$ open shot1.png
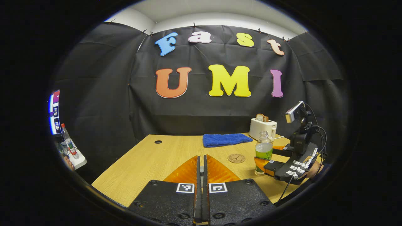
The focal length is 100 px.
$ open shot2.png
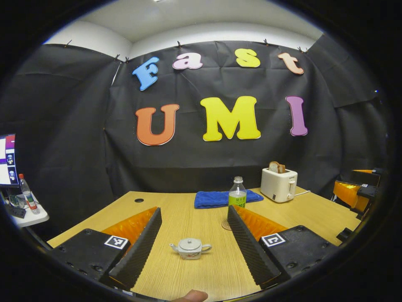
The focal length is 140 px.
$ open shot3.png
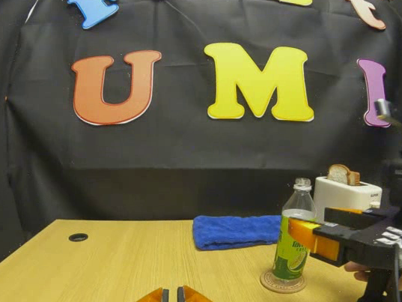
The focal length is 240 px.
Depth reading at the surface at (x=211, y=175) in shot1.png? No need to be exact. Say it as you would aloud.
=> Nine centimetres
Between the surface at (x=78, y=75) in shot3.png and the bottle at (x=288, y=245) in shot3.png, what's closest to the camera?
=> The bottle at (x=288, y=245) in shot3.png
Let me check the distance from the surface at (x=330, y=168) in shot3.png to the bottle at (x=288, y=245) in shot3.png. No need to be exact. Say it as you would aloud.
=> Forty centimetres
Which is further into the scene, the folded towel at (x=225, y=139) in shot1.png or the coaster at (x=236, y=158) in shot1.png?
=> The folded towel
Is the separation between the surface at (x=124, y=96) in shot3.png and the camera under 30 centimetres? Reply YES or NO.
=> NO
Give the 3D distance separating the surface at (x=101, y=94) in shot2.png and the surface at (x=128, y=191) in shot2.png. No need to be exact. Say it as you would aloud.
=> Eighty-six centimetres
